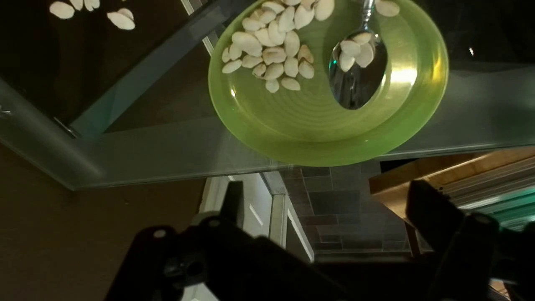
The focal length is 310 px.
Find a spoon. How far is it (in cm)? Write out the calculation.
Position in the image: (355, 84)
Opposite edges: (335, 45), (386, 63)
Size in pixels = √((386 - 335)² + (63 - 45)²) = 54 px
True size ≈ 4.1 cm
Depth = focal length × true size / size in pixels = 310 × 4.1 / 54 = 23.5 cm
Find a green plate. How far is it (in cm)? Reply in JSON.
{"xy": [292, 124], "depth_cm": 30.1}
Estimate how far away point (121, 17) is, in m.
0.229
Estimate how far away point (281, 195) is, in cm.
182.9
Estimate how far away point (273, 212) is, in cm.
179.2
